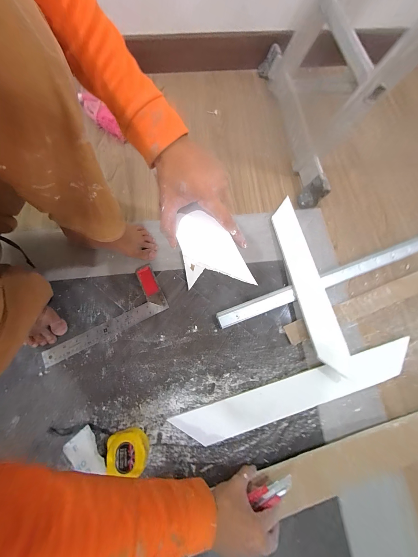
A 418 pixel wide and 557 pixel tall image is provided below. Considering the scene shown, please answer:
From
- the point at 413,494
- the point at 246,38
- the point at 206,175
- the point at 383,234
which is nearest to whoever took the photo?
the point at 206,175

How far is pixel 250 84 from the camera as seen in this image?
80.8 centimetres

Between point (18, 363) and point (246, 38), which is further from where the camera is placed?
point (246, 38)

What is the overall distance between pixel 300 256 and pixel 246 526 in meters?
0.54

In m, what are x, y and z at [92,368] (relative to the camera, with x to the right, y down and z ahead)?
(-0.272, 0.207, 0.482)

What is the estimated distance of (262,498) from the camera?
376 mm

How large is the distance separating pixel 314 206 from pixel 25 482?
2.671 ft

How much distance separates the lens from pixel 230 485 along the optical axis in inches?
15.01

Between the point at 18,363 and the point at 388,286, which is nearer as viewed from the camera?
the point at 18,363

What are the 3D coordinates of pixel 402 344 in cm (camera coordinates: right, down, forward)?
(48.1, 16.3, 52.9)

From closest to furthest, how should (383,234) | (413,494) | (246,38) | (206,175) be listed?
(206,175)
(413,494)
(383,234)
(246,38)

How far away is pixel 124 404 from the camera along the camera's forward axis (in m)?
0.47

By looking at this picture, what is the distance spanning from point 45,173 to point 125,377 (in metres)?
0.43

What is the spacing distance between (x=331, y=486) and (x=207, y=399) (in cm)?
30.2

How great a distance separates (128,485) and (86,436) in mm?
188

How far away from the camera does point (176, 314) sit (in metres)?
0.53

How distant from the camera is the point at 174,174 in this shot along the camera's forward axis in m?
0.27

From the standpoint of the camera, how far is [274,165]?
0.69 metres

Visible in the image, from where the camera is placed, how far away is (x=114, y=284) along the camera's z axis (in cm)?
54.2

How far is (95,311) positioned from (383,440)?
71.8 centimetres

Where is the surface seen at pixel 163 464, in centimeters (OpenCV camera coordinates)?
(-9.5, 38.7, 44.4)

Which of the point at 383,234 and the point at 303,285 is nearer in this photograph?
the point at 303,285

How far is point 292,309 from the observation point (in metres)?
0.54
